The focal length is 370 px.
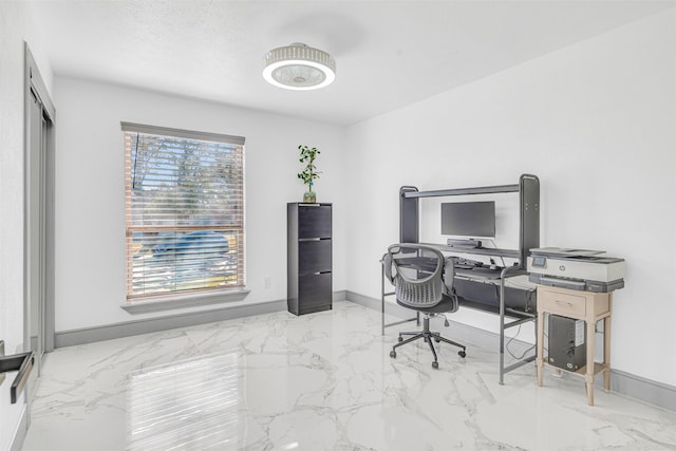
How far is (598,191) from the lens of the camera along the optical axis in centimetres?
268

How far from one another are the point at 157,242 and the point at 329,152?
2.50 metres

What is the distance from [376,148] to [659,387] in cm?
352

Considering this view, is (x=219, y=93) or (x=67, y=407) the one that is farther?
(x=219, y=93)

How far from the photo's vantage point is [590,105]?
2.72 m

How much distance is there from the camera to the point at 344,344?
3.51 metres

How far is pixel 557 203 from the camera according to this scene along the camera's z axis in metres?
2.92

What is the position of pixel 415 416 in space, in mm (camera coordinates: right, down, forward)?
(482, 1187, 2275)

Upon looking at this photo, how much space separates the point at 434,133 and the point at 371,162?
109 cm

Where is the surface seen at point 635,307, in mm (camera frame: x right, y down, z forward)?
(2035, 564, 2508)

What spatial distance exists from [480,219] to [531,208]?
519mm

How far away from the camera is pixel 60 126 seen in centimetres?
339

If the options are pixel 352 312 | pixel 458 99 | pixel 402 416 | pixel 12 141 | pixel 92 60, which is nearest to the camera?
pixel 12 141

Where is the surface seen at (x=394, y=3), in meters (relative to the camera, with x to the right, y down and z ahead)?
(0.35, -1.37, 2.27)

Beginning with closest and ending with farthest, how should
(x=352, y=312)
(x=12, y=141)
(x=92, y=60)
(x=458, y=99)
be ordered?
(x=12, y=141)
(x=92, y=60)
(x=458, y=99)
(x=352, y=312)

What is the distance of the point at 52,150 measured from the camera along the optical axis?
330 cm

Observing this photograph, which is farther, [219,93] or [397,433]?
[219,93]

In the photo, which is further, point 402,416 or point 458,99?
point 458,99

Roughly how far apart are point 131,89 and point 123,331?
2441mm

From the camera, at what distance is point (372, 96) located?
3.97 m

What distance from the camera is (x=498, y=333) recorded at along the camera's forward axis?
335 centimetres

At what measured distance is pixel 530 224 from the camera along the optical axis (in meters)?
2.92

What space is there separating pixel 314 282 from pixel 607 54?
141 inches
